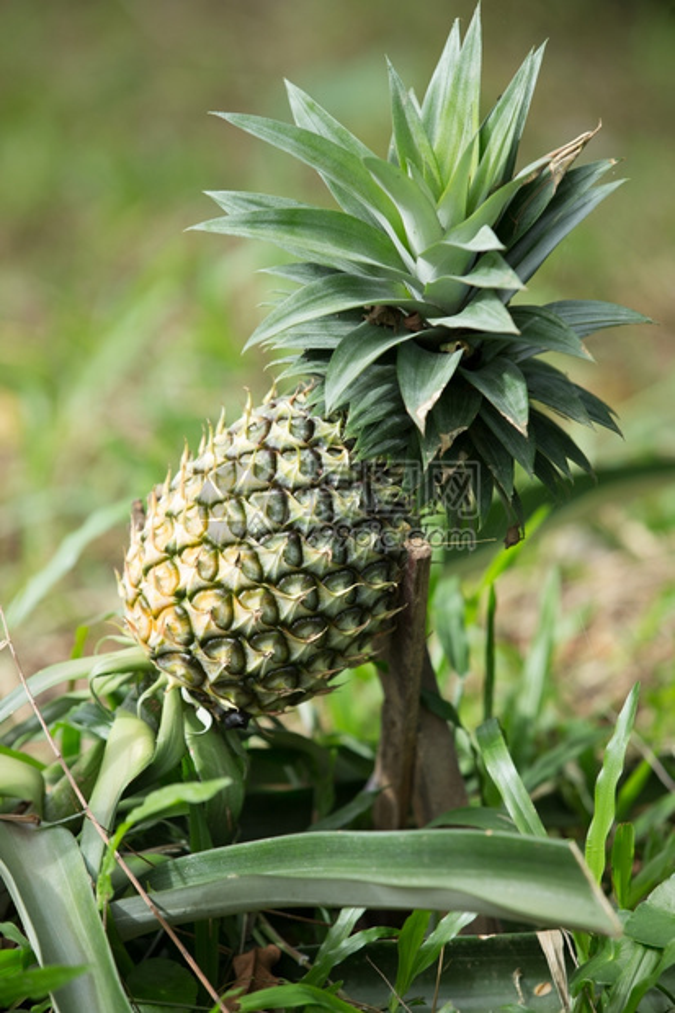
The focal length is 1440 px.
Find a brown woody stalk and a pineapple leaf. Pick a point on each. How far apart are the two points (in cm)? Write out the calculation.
Brown woody stalk: at (407, 721), depth ≈ 67.1 cm
Pineapple leaf: at (316, 236), depth ≈ 61.3 cm
Difference in the image plane ≈ 21.9 cm
Depth difference = 67.1 − 61.3 = 5.8 cm
Total distance = √(difference in the image plane² + depth difference²) = √(21.9² + 5.8²) = 22.7 cm
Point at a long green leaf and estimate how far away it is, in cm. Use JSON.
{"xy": [381, 879], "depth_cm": 53.3}
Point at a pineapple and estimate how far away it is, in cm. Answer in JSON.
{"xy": [370, 384], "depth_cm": 62.4}
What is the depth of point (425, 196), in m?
0.605
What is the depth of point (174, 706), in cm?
64.2
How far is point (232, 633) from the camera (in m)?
0.617
